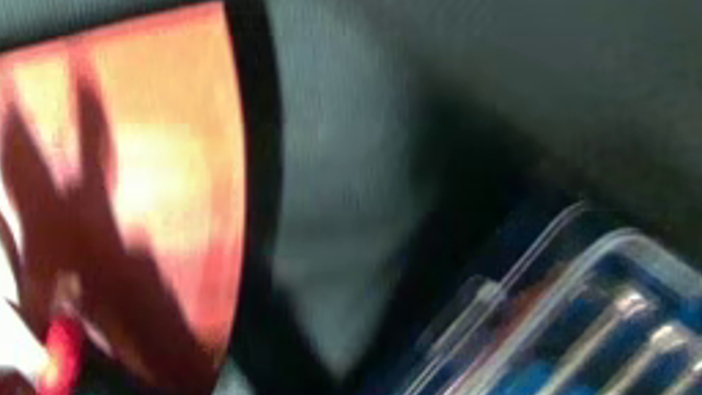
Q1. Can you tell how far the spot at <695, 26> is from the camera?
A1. It's 5.6 inches away.

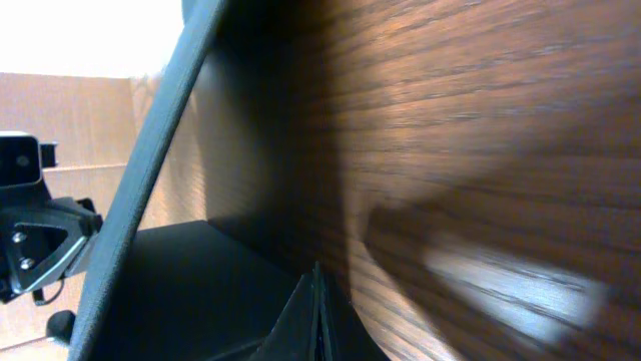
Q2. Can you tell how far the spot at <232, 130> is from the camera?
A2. It's 8.0 inches away.

